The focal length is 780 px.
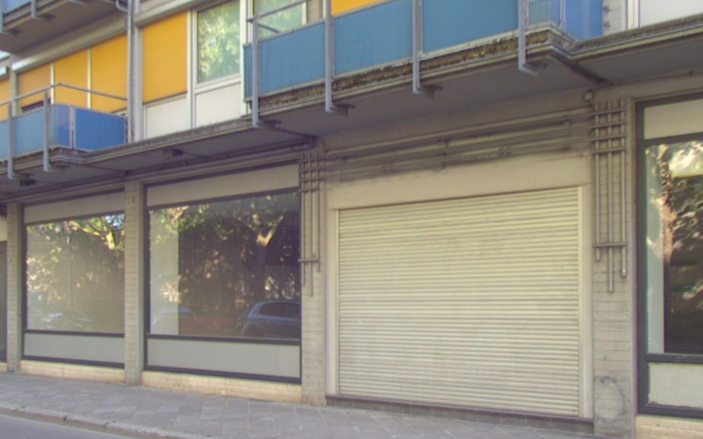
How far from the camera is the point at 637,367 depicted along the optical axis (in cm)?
794

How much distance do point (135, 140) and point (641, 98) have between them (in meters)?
8.15

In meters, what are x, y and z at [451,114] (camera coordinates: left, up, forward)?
(-1.17, 1.19, 9.46)

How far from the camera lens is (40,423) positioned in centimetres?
1014

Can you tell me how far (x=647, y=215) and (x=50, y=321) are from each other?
12150 millimetres

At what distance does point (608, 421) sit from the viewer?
26.4 feet

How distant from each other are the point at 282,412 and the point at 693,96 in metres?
5.88

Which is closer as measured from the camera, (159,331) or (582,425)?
(582,425)

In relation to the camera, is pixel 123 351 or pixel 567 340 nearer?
pixel 567 340

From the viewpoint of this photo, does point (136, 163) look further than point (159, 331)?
No

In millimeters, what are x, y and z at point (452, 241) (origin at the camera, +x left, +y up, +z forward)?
(-1195, -265, 9396)

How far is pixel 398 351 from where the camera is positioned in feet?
31.8

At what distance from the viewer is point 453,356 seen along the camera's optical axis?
9264 millimetres

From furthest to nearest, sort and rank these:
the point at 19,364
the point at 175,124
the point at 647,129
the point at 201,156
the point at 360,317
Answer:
the point at 19,364, the point at 175,124, the point at 201,156, the point at 360,317, the point at 647,129

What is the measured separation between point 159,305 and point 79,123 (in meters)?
3.20

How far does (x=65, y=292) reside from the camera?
16.0m

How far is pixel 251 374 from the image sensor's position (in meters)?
11.2

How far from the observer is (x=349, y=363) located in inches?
401

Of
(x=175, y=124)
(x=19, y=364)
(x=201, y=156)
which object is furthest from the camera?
(x=19, y=364)

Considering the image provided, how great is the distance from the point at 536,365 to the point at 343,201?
3283 mm

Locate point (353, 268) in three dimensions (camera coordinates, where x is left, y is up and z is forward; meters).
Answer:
(-0.01, -0.64, 10.26)

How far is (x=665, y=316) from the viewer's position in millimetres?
8424

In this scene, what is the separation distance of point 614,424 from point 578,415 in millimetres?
408
